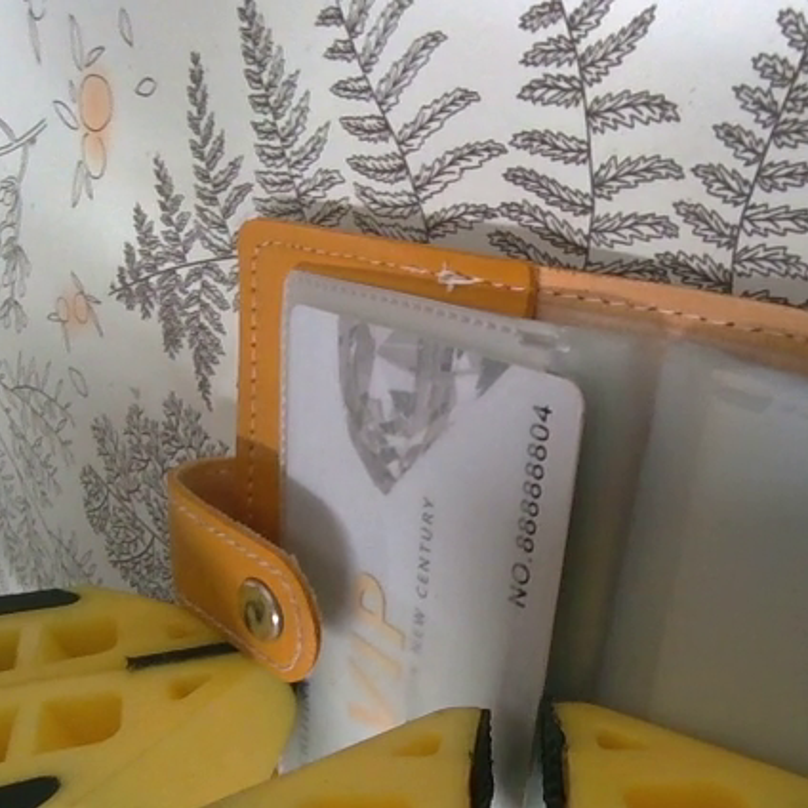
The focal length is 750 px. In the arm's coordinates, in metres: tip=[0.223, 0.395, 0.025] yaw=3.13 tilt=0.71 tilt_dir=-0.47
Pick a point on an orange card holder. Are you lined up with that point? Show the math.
Orange card holder: pixel (389, 258)
Going straight down, the gripper lands at: (518, 740)
Error right in the image ~ -0.021 m
Error up in the image ~ 0.061 m
Image right, in the arm's axes = (cos(yaw), sin(yaw)) = (cos(3.13), sin(3.13)) = (-1.000, 0.012)
Image up, in the arm's axes = (-sin(yaw), cos(yaw)) = (-0.012, -1.000)
Move = error right * image right + error up * image up = -0.021 * (-1.000, 0.012) + 0.061 * (-0.012, -1.000) = (0.020, -0.061) m
Goal = tip + move = (0.223, 0.395) + (0.020, -0.061) = (0.243, 0.334) m
Distance to move = sqrt(0.020**2 + (-0.061)**2) = 0.064 m
Lined up (within 0.02 m)? 0.064 >= 0.02, so no
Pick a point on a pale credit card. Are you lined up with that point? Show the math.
Pale credit card: pixel (446, 477)
Going straight down, the gripper lands at: (518, 740)
Error right in the image ~ -0.008 m
Error up in the image ~ 0.033 m
Image right, in the arm's axes = (cos(yaw), sin(yaw)) = (cos(3.13), sin(3.13)) = (-1.000, 0.012)
Image up, in the arm's axes = (-sin(yaw), cos(yaw)) = (-0.012, -1.000)
Move = error right * image right + error up * image up = -0.008 * (-1.000, 0.012) + 0.033 * (-0.012, -1.000) = (0.008, -0.033) m
Goal = tip + move = (0.223, 0.395) + (0.008, -0.033) = (0.231, 0.362) m
Distance to move = sqrt(0.008**2 + (-0.033)**2) = 0.034 m
Lined up (within 0.02 m)? 0.034 >= 0.02, so no
